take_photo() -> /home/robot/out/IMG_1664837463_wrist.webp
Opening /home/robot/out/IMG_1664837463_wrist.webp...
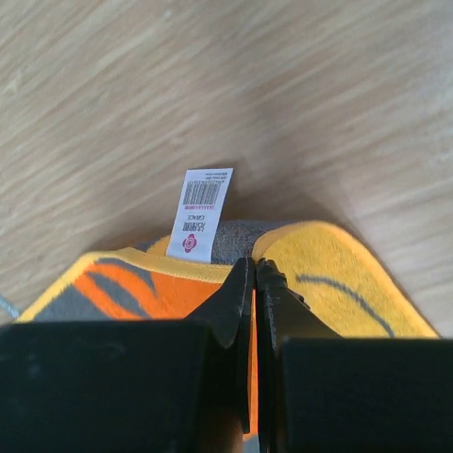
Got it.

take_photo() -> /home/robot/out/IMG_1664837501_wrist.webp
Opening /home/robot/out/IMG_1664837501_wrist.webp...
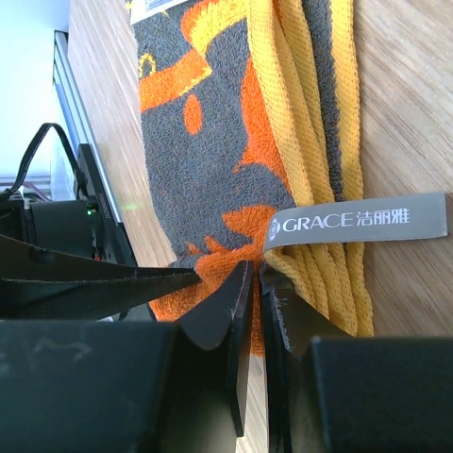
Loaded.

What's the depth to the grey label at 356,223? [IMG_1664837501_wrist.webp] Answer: approximately 11cm
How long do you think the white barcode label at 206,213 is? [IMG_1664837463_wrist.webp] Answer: approximately 5cm
